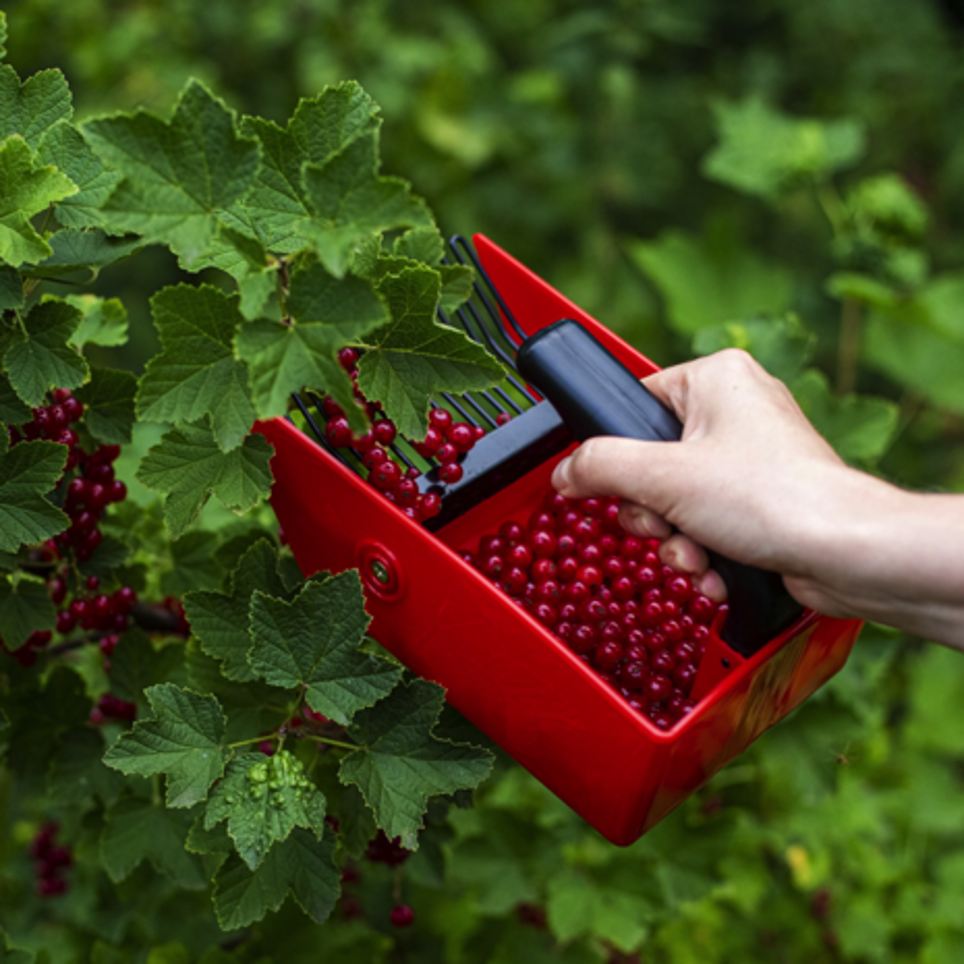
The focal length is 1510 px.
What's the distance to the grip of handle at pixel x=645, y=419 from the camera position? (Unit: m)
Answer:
Depth: 0.56 m.
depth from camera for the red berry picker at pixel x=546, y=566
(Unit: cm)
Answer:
That's 61 cm.
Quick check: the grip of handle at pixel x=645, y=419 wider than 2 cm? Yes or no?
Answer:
Yes
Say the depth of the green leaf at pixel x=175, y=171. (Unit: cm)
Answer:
Close to 50 cm.
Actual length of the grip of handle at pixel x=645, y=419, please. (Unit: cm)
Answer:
It's 14 cm long.
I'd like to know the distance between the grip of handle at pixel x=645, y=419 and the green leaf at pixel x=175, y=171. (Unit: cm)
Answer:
Around 19 cm, point to point.
